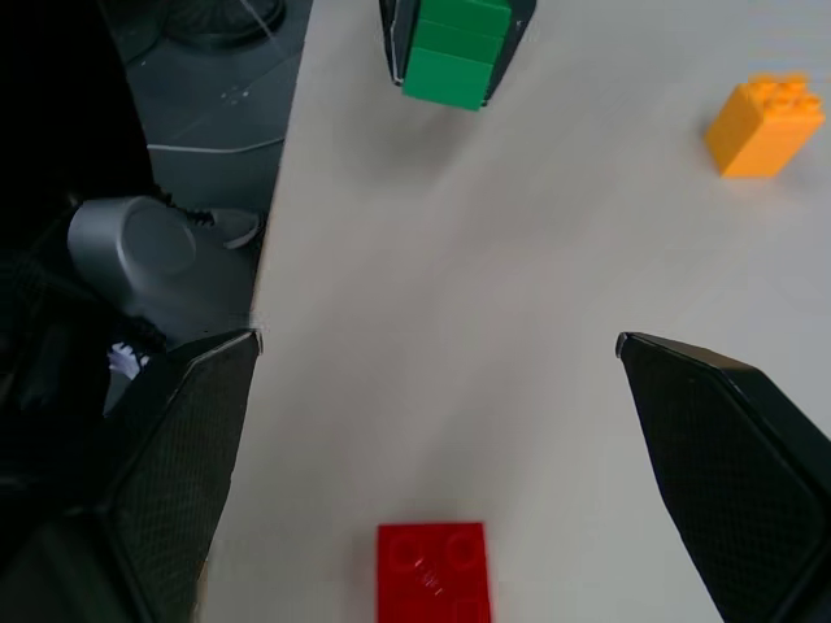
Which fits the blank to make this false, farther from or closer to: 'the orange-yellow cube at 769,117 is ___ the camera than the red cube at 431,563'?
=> Closer to.
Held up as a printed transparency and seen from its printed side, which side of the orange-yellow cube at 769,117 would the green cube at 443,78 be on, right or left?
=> Left.
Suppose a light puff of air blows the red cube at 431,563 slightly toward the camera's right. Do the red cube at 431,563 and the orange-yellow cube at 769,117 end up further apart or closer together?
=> Closer together.
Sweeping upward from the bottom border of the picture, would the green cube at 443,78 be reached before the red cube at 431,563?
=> No.
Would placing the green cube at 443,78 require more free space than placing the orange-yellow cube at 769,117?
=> No.
